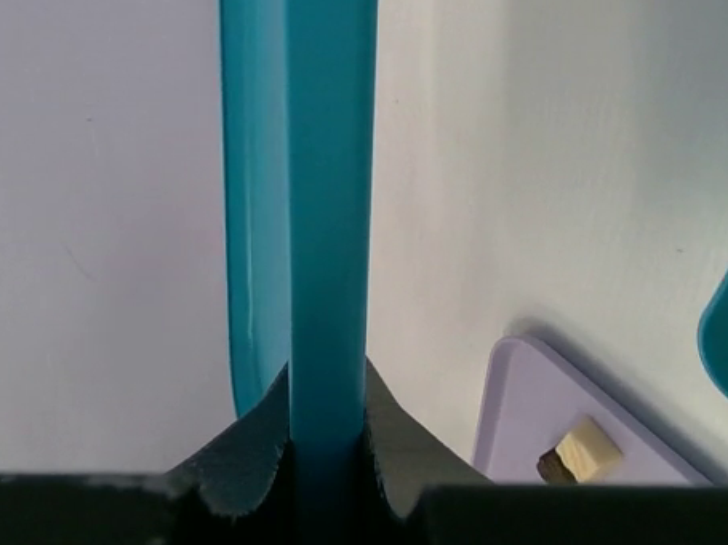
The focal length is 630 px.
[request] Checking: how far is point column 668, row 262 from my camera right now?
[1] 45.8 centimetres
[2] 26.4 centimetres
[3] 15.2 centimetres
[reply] 2
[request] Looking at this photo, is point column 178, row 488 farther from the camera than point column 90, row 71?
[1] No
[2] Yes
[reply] 1
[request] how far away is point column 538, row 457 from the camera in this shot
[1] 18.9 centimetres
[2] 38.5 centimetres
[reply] 2
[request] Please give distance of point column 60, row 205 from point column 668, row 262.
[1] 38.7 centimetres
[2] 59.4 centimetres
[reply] 2
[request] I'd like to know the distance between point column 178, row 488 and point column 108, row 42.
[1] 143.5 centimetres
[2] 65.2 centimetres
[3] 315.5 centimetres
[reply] 2
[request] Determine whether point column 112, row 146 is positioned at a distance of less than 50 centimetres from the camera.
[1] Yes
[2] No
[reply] 2
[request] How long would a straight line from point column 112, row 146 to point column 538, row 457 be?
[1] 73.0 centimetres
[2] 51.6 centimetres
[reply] 2
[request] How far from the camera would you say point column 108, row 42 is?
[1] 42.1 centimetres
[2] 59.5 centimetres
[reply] 2
